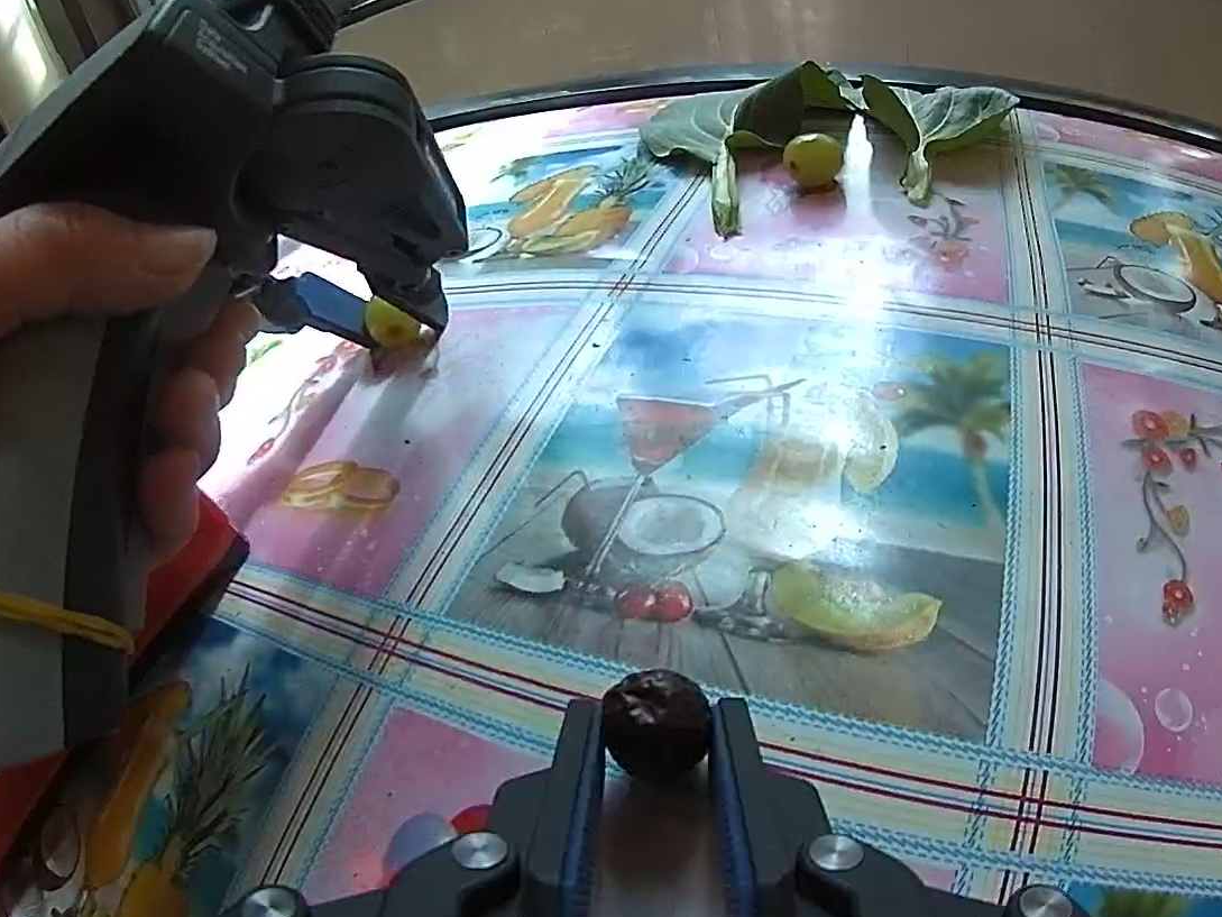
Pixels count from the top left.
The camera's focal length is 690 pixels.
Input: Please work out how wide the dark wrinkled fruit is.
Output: roughly 1.8 cm
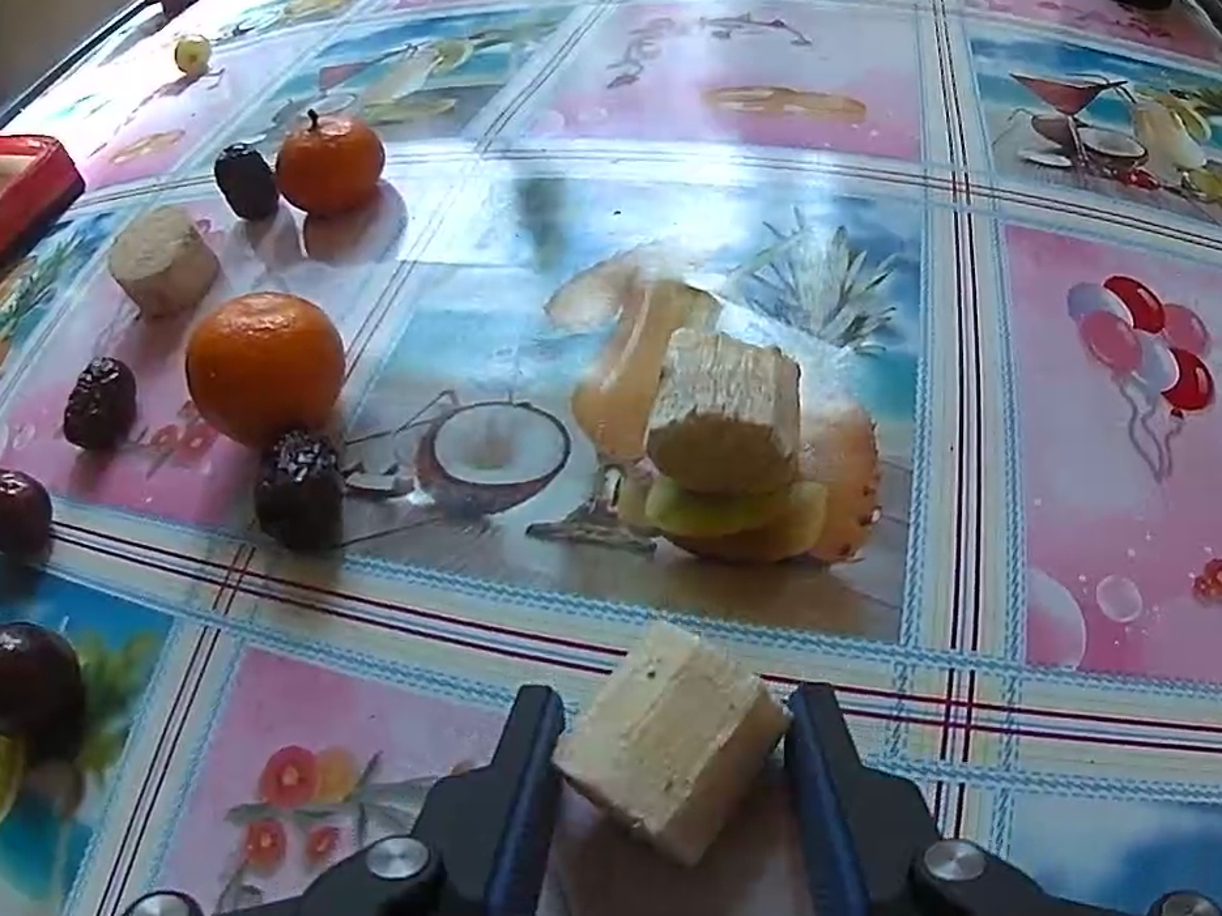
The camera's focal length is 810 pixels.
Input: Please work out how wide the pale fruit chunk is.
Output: roughly 2.5 cm
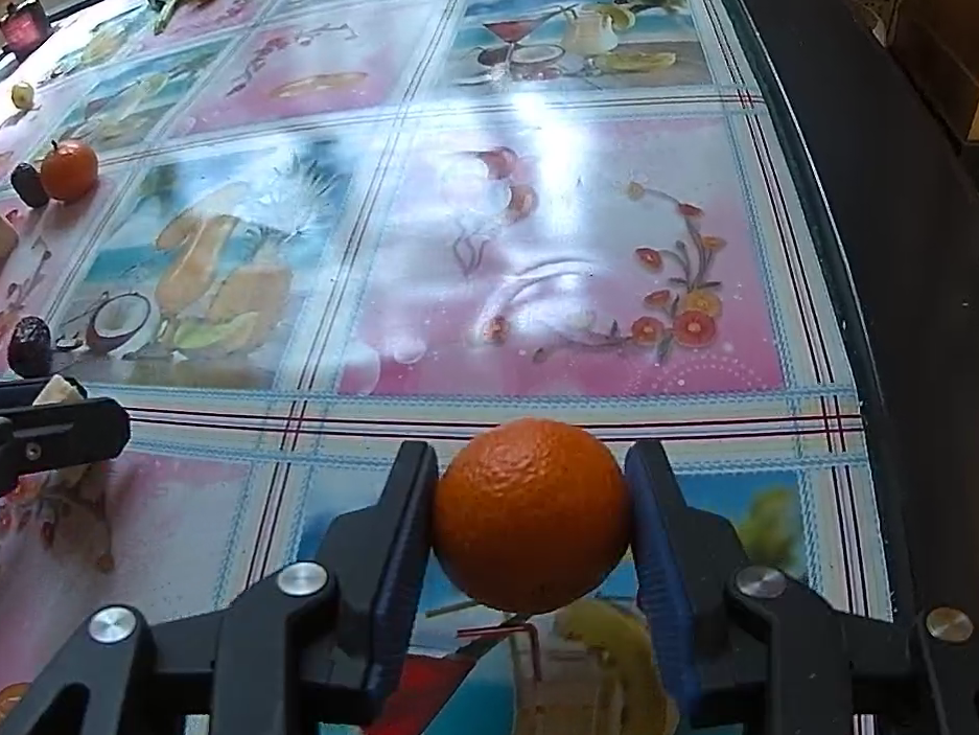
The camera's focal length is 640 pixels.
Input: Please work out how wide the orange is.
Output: roughly 3.4 cm
